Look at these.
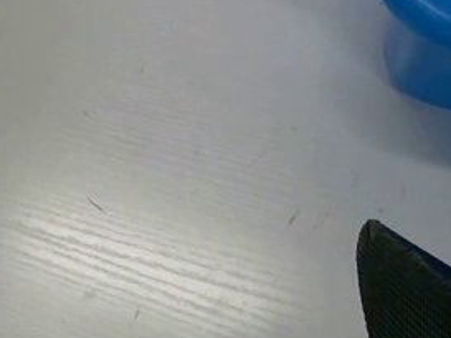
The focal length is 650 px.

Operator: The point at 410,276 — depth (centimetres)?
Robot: 11.1 centimetres
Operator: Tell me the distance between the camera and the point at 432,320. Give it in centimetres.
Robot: 10.2 centimetres
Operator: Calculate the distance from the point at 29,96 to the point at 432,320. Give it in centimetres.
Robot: 33.7 centimetres
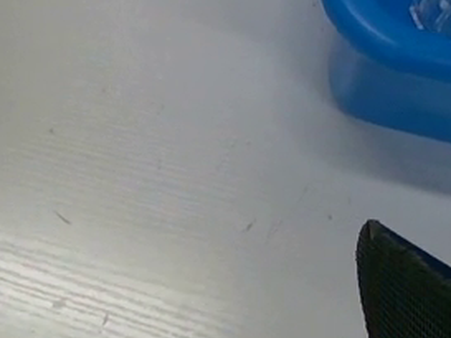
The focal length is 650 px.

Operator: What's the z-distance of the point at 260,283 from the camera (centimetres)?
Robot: 39.1 centimetres
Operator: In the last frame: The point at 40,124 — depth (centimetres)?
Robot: 40.9 centimetres
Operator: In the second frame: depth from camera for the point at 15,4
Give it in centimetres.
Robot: 43.4 centimetres
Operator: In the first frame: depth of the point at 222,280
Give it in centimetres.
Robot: 36.4 centimetres
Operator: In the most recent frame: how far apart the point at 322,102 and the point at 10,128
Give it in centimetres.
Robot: 20.3 centimetres
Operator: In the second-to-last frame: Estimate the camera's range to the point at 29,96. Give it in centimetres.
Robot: 39.5 centimetres
